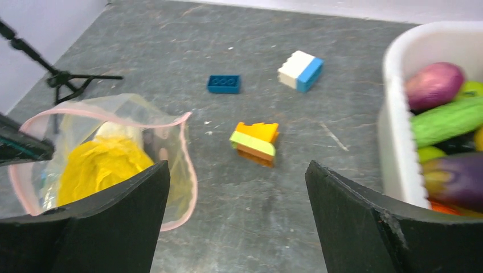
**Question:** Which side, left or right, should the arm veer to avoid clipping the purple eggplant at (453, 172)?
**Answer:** left

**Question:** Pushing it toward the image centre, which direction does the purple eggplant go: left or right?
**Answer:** left

